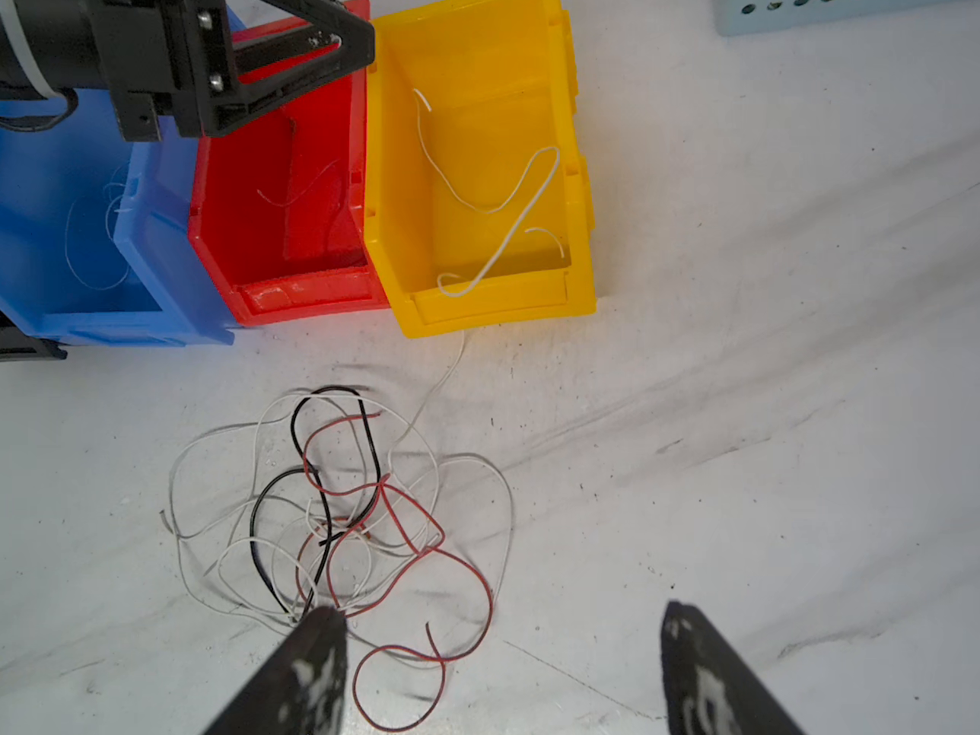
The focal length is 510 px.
Figure out if the end effector must move up or down in its own image frame to point at the small red plastic box at (282, 175). Answer in JSON.
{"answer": "up"}
Straight-line distance, gripper fingertips to the yellow plastic box at (480, 51)? (Unit: millimetres) No need to be exact. Answer in JSON.
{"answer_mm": 325}
Relative to the hand, does the small red plastic box at (282, 175) fall on the left or right? Answer in JSON.
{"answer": "left"}
Tool tip moves 200 millimeters along its heading. Still short of the small red plastic box at (282, 175) afterwards? Answer in JSON.
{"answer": true}
